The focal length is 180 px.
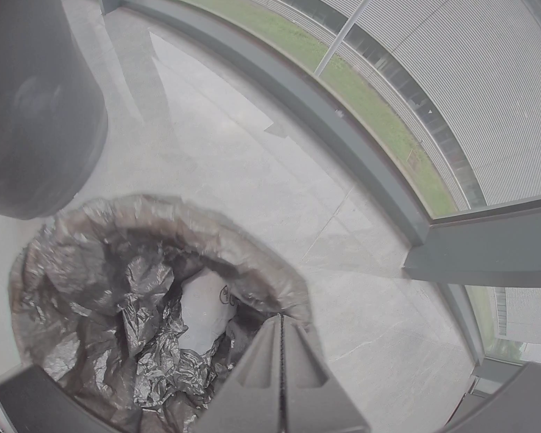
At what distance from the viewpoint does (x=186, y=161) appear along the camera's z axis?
29.8cm

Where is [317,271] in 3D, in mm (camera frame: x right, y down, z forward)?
(95, 112, 348)

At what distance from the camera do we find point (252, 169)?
1.080ft

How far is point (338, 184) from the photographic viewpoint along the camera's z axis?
0.376 meters

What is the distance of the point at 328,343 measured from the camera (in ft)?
1.078

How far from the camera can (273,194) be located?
13.09 inches

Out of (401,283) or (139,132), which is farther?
(401,283)

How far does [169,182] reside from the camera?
28.3 centimetres

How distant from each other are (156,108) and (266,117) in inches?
9.04

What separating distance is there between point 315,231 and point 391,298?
288 millimetres

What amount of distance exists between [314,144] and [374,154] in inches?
5.49

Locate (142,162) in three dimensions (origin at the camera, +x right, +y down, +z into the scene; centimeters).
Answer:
(-22.9, -9.7, 27.5)

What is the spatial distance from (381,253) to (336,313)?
0.587 ft

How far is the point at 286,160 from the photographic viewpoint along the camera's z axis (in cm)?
35.1

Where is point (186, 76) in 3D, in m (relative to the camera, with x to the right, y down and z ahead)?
(-0.191, -0.317, 0.325)

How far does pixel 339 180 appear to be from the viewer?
378 mm

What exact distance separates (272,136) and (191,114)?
0.169m

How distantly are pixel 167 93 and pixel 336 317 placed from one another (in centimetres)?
60.2

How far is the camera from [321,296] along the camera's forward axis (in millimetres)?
343
